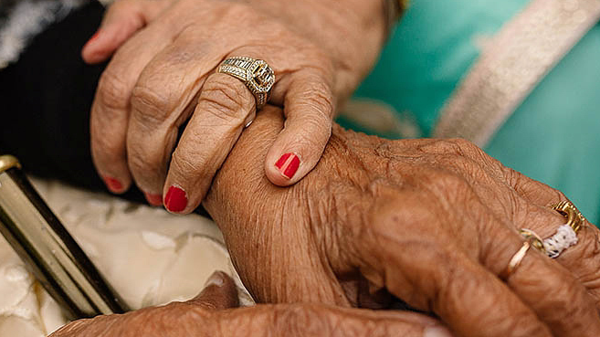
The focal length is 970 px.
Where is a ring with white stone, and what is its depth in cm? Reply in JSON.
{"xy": [250, 76], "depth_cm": 38.0}
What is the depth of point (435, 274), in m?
0.308
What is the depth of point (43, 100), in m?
0.437
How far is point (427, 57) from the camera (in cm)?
52.2
